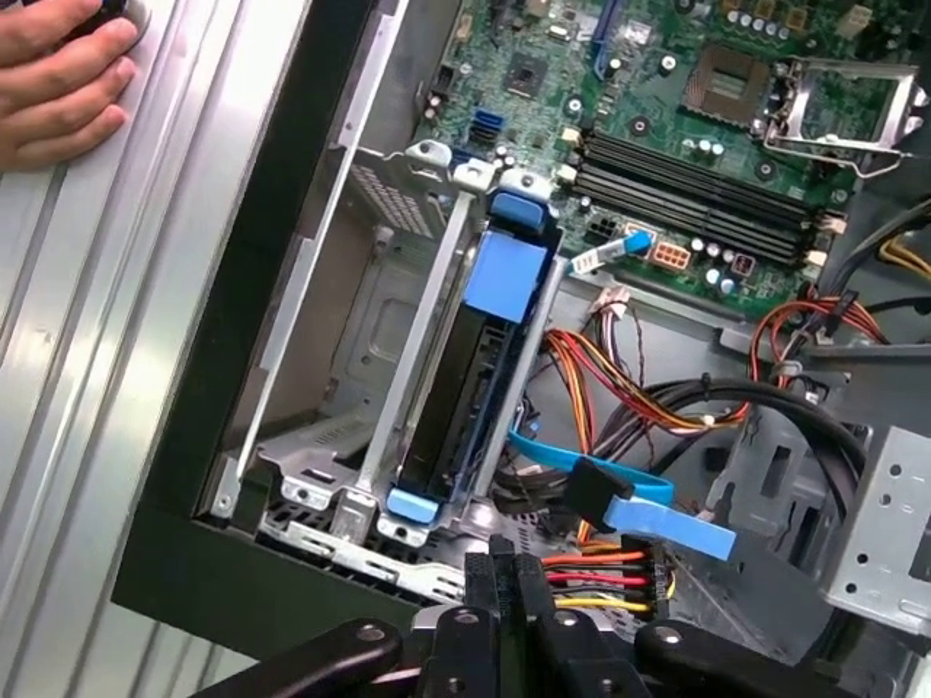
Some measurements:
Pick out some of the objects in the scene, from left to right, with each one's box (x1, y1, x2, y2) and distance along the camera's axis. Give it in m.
- metal drive bracket: [256, 406, 375, 510]; 0.221 m
- metal drive bracket: [351, 140, 495, 238]; 0.232 m
- green motherboard: [417, 0, 908, 317]; 0.328 m
- black cable connector: [563, 458, 634, 534]; 0.147 m
- black RAM module: [572, 131, 819, 268]; 0.328 m
- black cable bundle: [595, 378, 866, 515]; 0.233 m
- black cable connector: [621, 535, 669, 622]; 0.168 m
- metal drive bracket: [706, 407, 807, 538]; 0.285 m
- black cable bundle: [820, 198, 931, 297]; 0.312 m
- metal drive bracket: [822, 428, 931, 637]; 0.182 m

